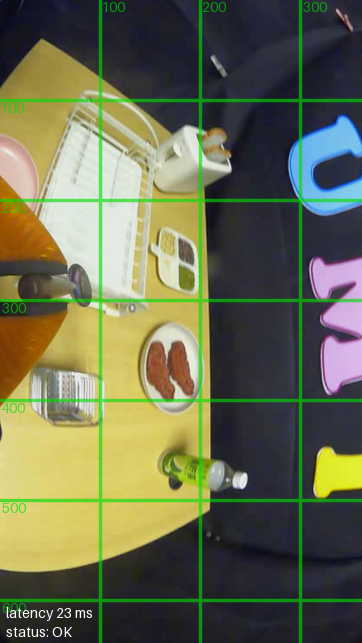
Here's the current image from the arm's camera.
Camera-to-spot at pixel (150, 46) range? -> Around 0.714 meters.
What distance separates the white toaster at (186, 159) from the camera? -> Around 0.592 meters.
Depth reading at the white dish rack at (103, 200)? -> About 0.520 meters.
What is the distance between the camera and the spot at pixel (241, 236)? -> I'd estimate 0.846 meters.
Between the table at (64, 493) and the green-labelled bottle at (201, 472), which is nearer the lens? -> Pretty sure it's the table.
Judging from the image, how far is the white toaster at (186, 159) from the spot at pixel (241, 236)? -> Approximately 0.344 meters.
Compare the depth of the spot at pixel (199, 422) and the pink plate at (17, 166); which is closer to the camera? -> The pink plate at (17, 166) is closer.
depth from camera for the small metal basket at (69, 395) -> Approximately 0.400 meters.
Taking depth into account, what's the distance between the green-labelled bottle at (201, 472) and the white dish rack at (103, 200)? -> The distance is about 0.581 meters.
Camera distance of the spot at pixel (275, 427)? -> It's 0.727 meters away.
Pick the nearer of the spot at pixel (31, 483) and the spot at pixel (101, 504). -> The closer one is the spot at pixel (31, 483).
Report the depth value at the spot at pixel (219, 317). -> The depth is 0.881 meters.
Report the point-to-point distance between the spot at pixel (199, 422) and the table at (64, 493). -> Approximately 0.427 meters.
